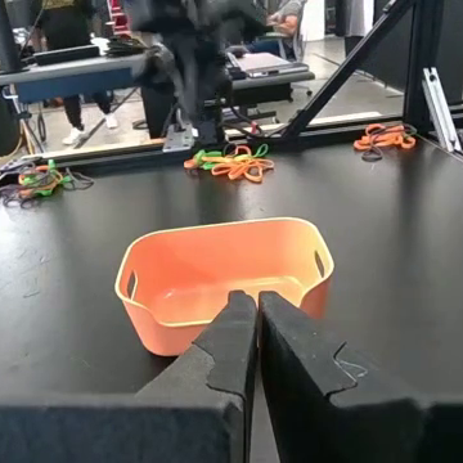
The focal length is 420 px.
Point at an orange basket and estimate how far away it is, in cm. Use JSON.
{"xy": [187, 264], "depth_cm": 37.1}
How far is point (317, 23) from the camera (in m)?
5.705
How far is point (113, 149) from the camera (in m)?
0.774
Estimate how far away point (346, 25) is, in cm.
537.3
